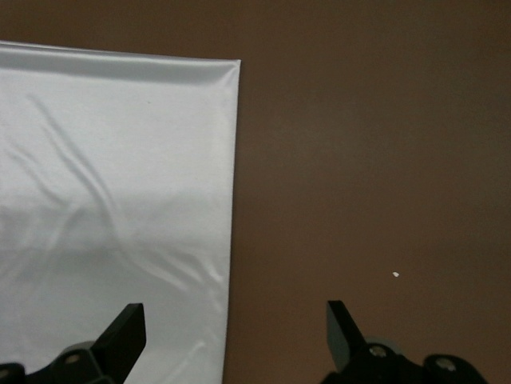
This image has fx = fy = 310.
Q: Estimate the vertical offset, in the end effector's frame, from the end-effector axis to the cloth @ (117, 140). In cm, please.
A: 10.7 cm up.
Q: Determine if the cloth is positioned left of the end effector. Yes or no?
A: Yes.
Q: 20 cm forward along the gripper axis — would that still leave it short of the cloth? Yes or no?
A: Yes.
